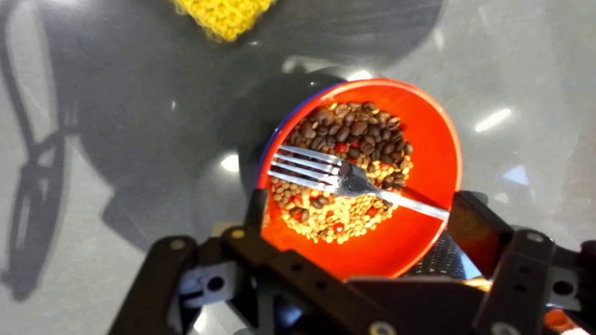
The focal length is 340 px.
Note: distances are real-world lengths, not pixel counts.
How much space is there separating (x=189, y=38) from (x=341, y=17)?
10.0 centimetres

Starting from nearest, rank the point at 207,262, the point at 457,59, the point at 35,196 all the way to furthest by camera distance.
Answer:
the point at 207,262, the point at 35,196, the point at 457,59

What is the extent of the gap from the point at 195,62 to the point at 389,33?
135 mm

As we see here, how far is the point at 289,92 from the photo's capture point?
9.26 inches

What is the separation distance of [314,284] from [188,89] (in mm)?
172

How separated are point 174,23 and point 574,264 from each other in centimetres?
22.4

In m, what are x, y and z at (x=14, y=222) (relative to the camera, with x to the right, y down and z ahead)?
(-0.178, 0.034, 0.215)

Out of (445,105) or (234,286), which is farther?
(445,105)

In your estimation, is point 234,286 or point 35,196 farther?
point 35,196

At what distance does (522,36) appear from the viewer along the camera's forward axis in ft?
0.887

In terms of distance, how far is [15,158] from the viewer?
20.5cm

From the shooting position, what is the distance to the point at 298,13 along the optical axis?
0.223 metres

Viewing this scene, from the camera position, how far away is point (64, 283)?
233mm

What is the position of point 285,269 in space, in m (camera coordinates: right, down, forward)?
(-0.004, 0.027, 0.090)

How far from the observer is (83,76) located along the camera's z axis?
0.663 ft

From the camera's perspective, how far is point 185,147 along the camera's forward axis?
22.8cm

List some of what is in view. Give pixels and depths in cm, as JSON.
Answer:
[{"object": "blue bowl", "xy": [275, 135], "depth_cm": 20.3}, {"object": "orange bowl", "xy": [430, 135], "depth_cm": 22.8}]

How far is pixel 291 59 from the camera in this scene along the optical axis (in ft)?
0.752
